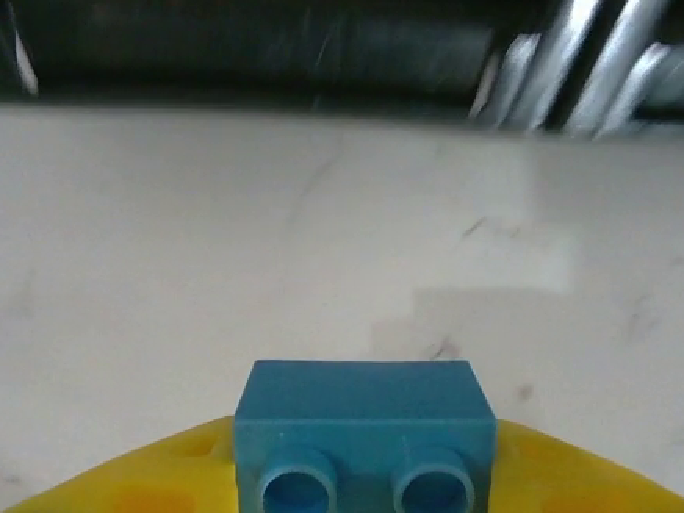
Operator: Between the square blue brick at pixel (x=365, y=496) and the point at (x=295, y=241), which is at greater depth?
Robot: Probably the point at (x=295, y=241).
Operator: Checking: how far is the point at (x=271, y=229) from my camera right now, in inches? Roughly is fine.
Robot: 6 inches, roughly.
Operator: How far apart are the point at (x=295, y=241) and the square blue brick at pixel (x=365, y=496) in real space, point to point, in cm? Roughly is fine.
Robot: It's about 9 centimeters.
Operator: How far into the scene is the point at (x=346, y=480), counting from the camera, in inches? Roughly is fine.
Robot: Somewhere near 3 inches.
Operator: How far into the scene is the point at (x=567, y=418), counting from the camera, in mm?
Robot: 169 millimeters or so.
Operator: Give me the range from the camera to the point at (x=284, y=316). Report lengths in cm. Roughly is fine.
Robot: 16 centimeters.
